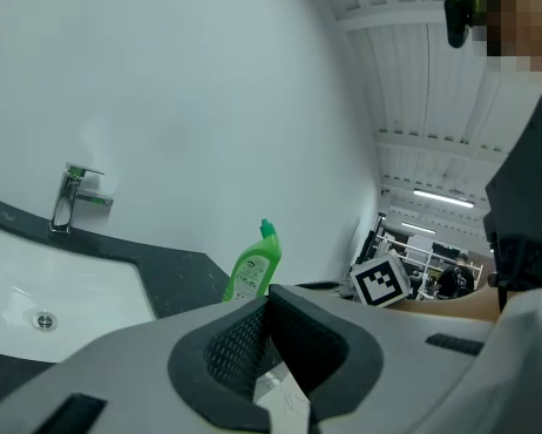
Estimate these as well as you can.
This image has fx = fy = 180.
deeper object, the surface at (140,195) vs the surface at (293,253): surface at (293,253)
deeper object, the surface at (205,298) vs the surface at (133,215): surface at (133,215)
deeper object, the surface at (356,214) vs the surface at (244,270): surface at (356,214)
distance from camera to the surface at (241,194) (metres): 0.752
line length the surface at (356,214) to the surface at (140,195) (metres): 2.516
